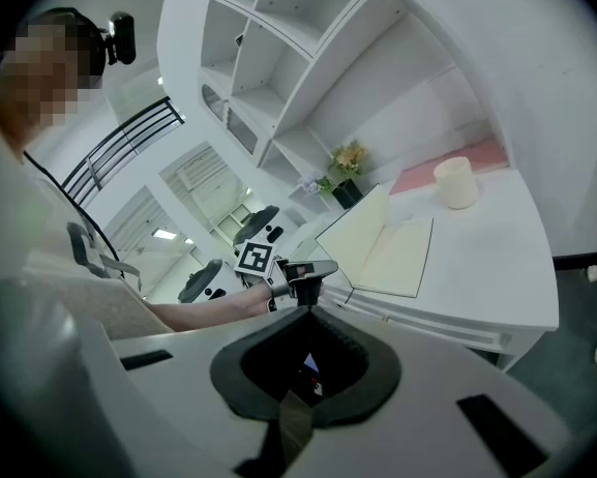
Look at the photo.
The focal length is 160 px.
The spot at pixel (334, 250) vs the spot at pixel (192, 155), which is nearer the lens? spot at pixel (334, 250)
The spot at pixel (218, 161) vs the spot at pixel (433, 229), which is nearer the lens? spot at pixel (433, 229)
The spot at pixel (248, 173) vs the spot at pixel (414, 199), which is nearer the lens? spot at pixel (414, 199)
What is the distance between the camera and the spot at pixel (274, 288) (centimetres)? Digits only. 25.4
